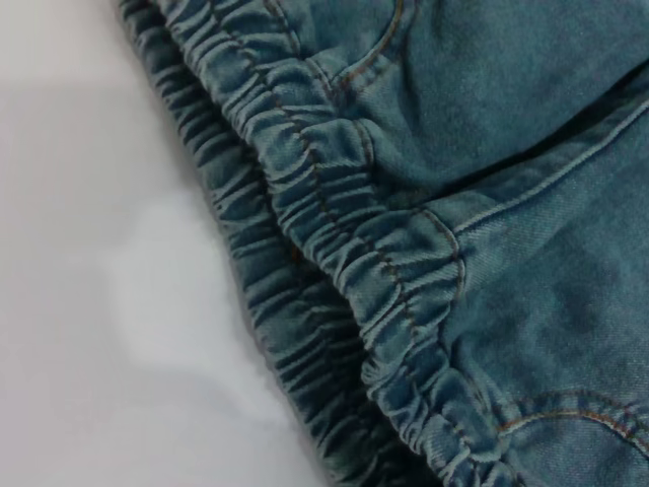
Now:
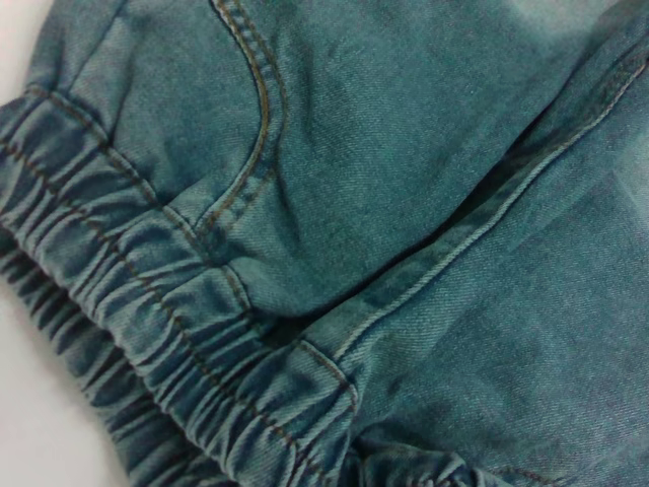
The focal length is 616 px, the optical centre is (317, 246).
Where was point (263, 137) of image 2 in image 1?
[395, 24]
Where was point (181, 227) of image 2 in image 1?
[320, 78]
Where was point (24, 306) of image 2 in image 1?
[173, 121]
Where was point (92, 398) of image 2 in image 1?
[224, 210]
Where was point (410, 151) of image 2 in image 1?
[526, 65]
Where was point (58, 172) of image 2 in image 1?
[223, 3]
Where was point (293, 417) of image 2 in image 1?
[406, 263]
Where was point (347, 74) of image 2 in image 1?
out of view
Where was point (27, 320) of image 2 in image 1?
[174, 133]
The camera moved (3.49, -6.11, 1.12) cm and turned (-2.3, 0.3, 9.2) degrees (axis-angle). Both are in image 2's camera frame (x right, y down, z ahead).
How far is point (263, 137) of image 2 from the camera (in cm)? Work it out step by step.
Same point in image 1: (395, 24)
Lens distortion: small
With the camera's turn undone = (395, 24) rotated by (2.3, -0.3, -9.2) degrees = (354, -14)
Shift in y = -14 - 137 = -151 px
Pixels from centre = -14 - 246 = -260 px
Depth = (focal length × move down - pixels from centre × move ahead) / shift = (616 × (-6.11) - (-260) × 1.12) / (-151) = (-3763.76 - (-291.2)) / (-151) = -3472.56 / (-151) = 23.0 cm
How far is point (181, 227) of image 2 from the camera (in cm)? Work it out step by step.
Same point in image 1: (320, 78)
Lens distortion: small
With the camera's turn undone = (320, 78) rotated by (2.3, -0.3, -9.2) degrees = (288, 53)
Shift in y = 53 - 227 = -174 px
Pixels from centre = 53 - 246 = -193 px
Depth = (focal length × move down - pixels from centre × move ahead) / shift = (616 × (-6.11) - (-193) × 1.12) / (-174) = (-3763.76 - (-216.16)) / (-174) = -3547.6 / (-174) = 20.4 cm
